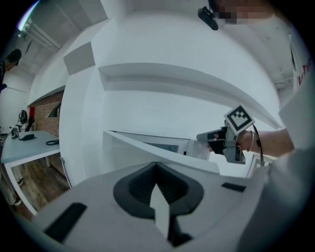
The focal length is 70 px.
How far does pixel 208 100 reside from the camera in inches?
23.69

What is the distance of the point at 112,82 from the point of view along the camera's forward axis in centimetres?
56.5

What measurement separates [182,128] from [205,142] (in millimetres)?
341

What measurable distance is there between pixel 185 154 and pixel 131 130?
1.461 ft

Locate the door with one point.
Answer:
(162,153)

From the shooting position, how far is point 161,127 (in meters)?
0.59

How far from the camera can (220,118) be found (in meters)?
0.61

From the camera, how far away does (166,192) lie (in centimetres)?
7.8

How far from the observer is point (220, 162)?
610 mm

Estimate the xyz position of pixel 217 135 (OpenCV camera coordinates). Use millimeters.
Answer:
(185, 28, 190)

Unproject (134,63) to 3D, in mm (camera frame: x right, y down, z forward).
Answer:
(-160, -443, 418)

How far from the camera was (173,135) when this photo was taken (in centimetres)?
59.2

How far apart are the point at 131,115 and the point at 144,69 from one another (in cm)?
37.9

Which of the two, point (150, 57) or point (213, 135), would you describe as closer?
point (213, 135)

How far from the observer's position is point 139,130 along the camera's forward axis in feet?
1.91

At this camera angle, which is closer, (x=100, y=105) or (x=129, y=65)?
(x=129, y=65)

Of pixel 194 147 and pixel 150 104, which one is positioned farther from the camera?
pixel 150 104

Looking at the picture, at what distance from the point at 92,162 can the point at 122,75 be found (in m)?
0.81
